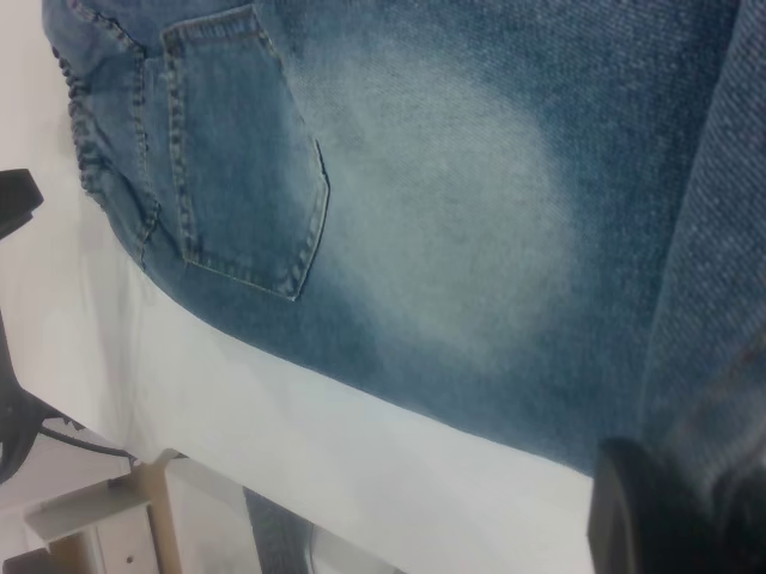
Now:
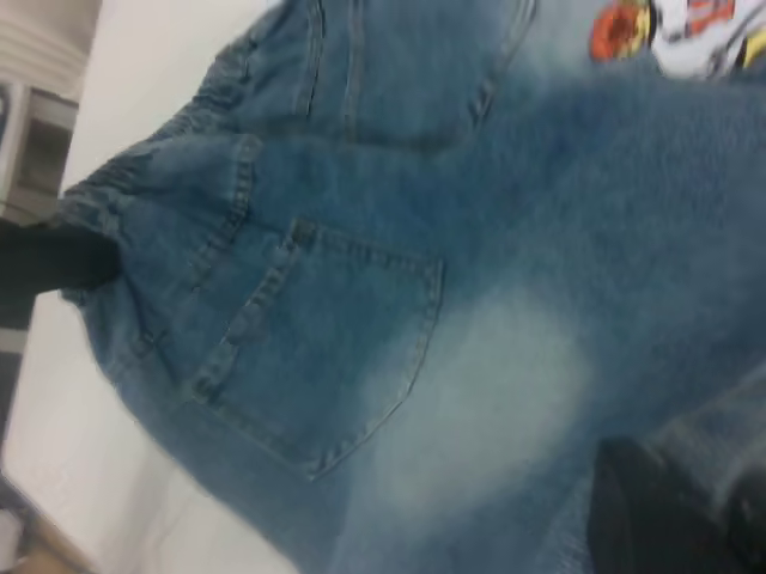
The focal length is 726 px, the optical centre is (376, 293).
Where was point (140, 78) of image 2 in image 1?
out of view
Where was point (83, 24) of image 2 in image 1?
out of view
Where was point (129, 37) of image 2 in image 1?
out of view
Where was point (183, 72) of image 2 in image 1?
out of view
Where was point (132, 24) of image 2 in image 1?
out of view
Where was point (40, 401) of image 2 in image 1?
[18, 313]
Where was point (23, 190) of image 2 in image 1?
out of view
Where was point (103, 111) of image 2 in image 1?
out of view
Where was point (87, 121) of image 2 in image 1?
out of view
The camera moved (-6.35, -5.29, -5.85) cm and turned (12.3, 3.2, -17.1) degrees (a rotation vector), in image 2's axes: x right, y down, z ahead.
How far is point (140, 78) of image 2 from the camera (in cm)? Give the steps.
In image 1: out of view, so can't triangulate
Depth by eye ≈ 81.1 cm
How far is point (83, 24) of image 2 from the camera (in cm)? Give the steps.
In image 1: out of view, so can't triangulate
Depth by eye ≈ 96.3 cm
